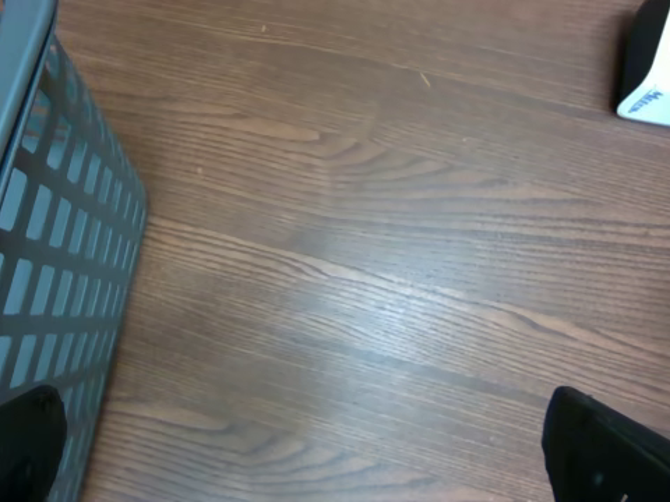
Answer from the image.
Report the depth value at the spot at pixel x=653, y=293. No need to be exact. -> Around 445 mm
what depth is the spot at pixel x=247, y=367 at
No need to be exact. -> Around 403 mm
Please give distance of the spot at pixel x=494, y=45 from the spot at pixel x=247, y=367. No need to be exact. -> Around 406 mm
